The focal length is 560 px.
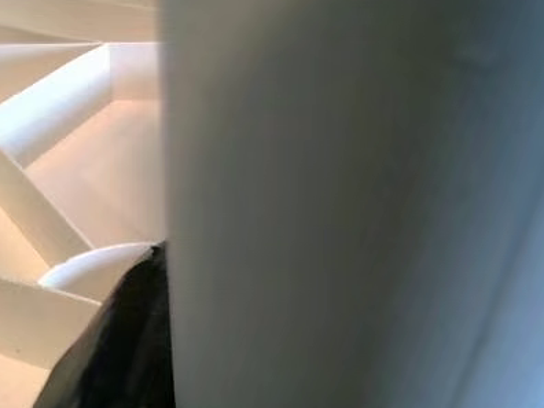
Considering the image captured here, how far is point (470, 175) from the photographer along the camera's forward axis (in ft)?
0.14

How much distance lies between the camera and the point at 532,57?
0.131ft

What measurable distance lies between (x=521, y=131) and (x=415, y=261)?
14 mm

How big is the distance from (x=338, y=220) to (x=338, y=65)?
0.52 inches

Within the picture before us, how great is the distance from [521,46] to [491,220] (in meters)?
0.01

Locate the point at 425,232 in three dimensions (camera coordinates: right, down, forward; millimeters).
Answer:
(13, 2, 47)

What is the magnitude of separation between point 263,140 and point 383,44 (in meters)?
0.01

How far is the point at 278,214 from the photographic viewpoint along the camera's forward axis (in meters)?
0.05

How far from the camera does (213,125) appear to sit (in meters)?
0.05

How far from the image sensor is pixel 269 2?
4.2 centimetres

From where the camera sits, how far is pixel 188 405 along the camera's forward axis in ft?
0.19

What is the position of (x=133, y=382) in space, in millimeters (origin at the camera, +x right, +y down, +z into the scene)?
(-15, 19, 58)

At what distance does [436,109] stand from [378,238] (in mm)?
12

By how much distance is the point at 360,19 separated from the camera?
40mm

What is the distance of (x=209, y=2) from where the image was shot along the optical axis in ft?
0.15

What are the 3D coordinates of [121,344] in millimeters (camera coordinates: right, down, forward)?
(-17, 16, 62)

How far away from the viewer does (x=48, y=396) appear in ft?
0.20
